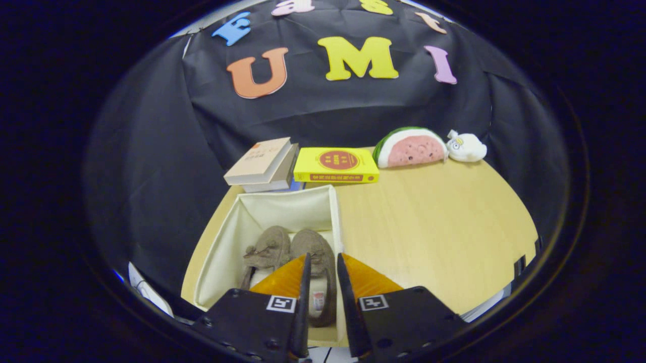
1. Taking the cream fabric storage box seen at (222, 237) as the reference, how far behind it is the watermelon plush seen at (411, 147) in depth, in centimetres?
29.1cm, approximately.
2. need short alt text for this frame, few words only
Gripper over a box of brown shoes
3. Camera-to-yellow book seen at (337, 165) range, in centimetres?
That's 52.2cm.
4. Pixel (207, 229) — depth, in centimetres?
39.7cm.
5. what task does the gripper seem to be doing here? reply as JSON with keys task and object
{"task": "placing shoes in or taking them out of a box", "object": "brown shoes"}
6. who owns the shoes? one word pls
Unknown
